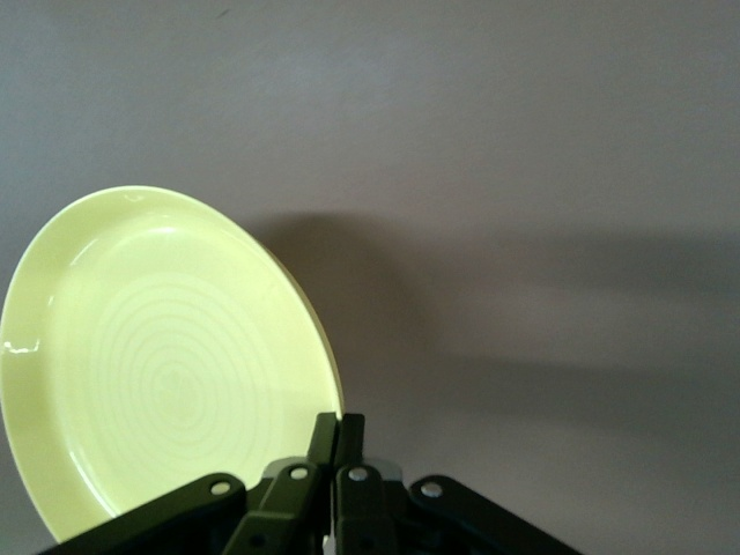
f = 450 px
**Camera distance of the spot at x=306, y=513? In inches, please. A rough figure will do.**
4 inches

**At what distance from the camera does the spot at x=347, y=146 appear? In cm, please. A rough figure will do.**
25 centimeters

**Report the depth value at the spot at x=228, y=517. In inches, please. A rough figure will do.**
4 inches

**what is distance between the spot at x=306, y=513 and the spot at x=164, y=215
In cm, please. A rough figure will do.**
14 centimeters

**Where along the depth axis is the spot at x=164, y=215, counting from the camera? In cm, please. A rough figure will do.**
19 centimeters

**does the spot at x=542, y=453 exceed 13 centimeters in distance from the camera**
yep

